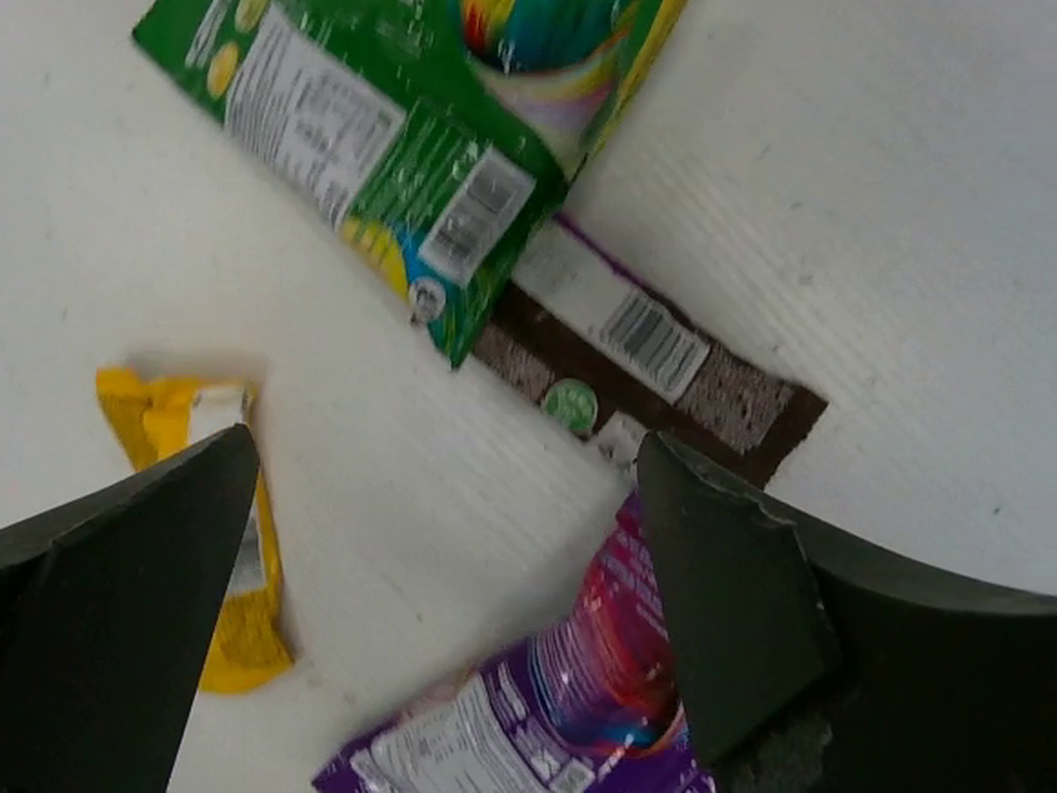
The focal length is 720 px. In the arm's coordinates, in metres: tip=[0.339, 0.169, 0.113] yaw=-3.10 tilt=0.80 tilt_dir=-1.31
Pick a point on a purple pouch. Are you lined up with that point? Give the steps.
Purple pouch: at (573, 710)
Going straight down, the gripper lands at: (510, 394)
Gap right in the image ≈ 0.023 m
Gap up in the image ≈ -0.097 m
Image right, in the arm's axes = (cos(yaw), sin(yaw)) = (cos(-3.10), sin(-3.10)) = (-0.999, -0.042)
Image up, in the arm's axes = (-sin(yaw), cos(yaw)) = (0.042, -0.999)
Move = gap right * image right + gap up * image up = 0.023 * (-0.999, -0.042) + (-0.097) * (0.042, -0.999) = (-0.027, 0.096) m
Target = tip + move = (0.339, 0.169) + (-0.027, 0.096) = (0.312, 0.265) m
Length of the move = sqrt((-0.027)^2 + 0.096^2) = 0.100 m
Lined up (within 0.02 m)? 0.100 >= 0.02, so no
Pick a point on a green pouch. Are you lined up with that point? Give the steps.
Green pouch: at (428, 73)
Going straight down, the gripper lands at: (510, 394)
Gap right in the image ≈ -0.019 m
Gap up in the image ≈ 0.091 m
Image right, in the arm's axes = (cos(yaw), sin(yaw)) = (cos(-3.10), sin(-3.10)) = (-0.999, -0.042)
Image up, in the arm's axes = (-sin(yaw), cos(yaw)) = (0.042, -0.999)
Move = gap right * image right + gap up * image up = -0.019 * (-0.999, -0.042) + 0.091 * (0.042, -0.999) = (0.023, -0.090) m
Target = tip + move = (0.339, 0.169) + (0.023, -0.090) = (0.362, 0.079) m
Length of the move = sqrt(0.023^2 + (-0.090)^2) = 0.093 m
Lined up (within 0.02 m)? 0.093 >= 0.02, so no
